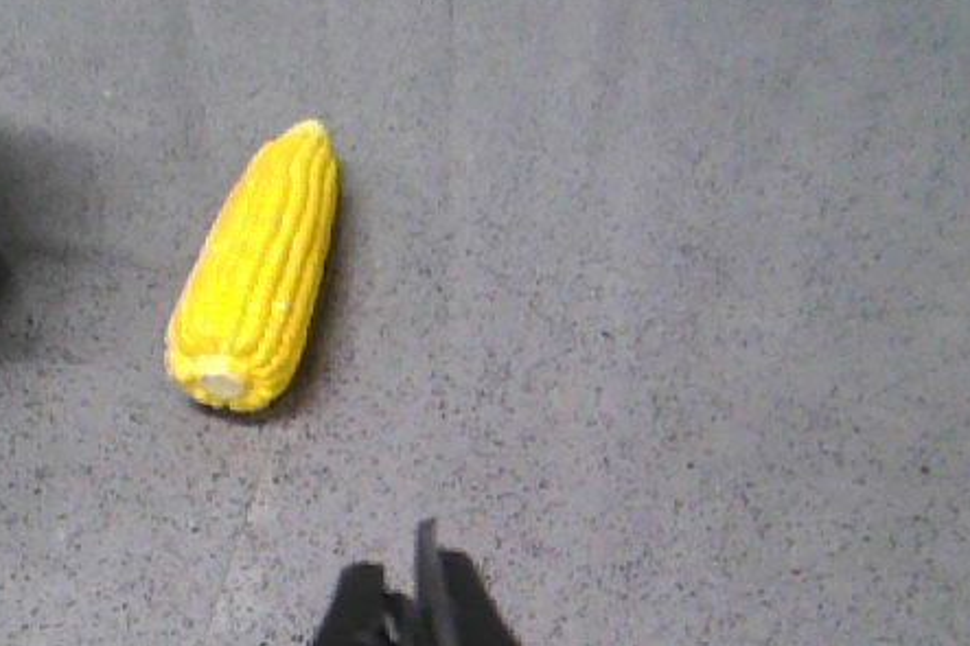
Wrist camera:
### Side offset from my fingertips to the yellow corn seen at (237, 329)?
It comes to 60 mm left.

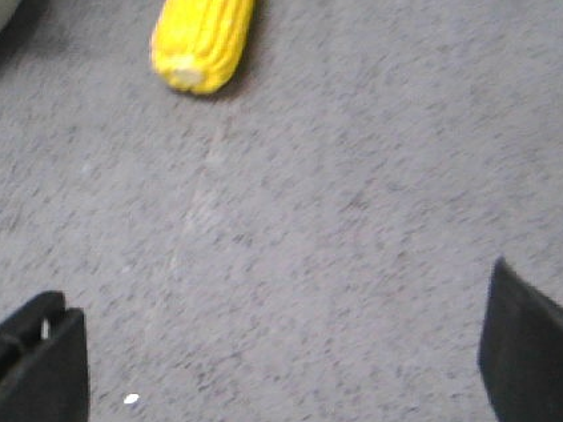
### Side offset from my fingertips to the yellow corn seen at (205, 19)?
It comes to 39 mm left.

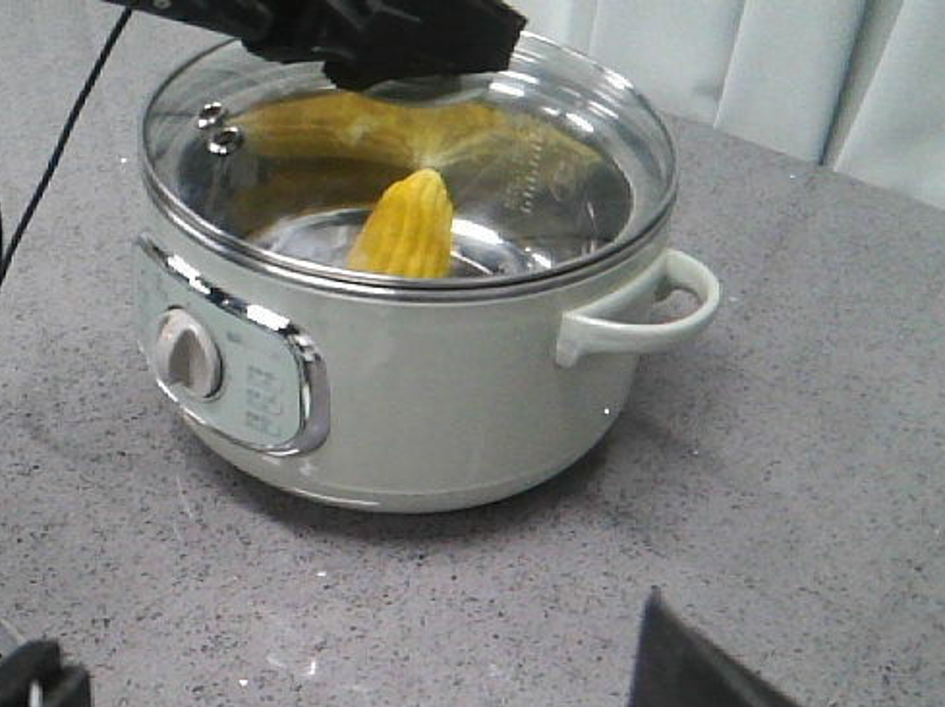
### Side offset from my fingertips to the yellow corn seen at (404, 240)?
It comes to 27 mm right.

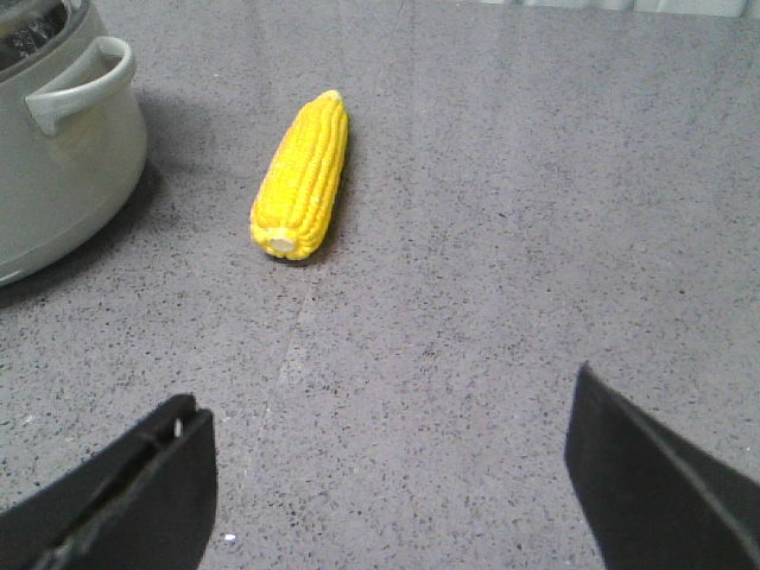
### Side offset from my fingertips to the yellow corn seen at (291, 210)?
It comes to 58 mm left.

